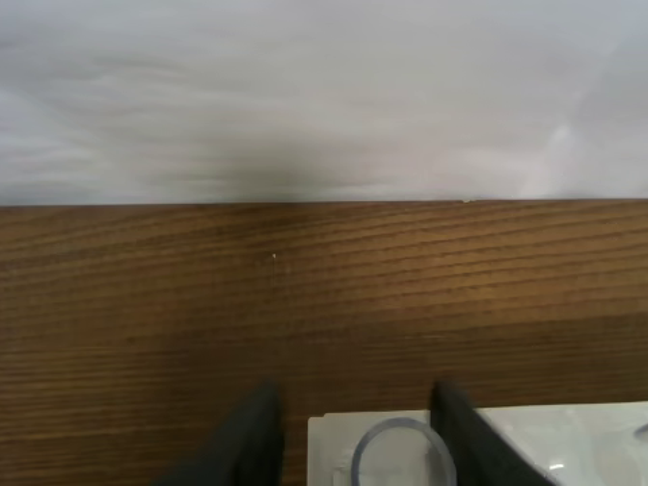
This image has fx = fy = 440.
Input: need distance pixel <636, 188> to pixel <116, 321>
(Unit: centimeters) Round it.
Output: 31 cm
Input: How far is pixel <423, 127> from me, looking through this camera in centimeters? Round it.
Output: 22 cm
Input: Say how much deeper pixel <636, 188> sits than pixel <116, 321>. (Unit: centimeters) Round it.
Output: 3 cm
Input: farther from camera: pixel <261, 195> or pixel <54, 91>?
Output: Pixel <261, 195>
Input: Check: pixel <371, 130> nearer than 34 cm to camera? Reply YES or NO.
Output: YES
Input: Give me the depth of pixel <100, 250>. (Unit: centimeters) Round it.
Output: 25 cm
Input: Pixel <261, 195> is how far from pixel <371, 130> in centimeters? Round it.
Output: 8 cm
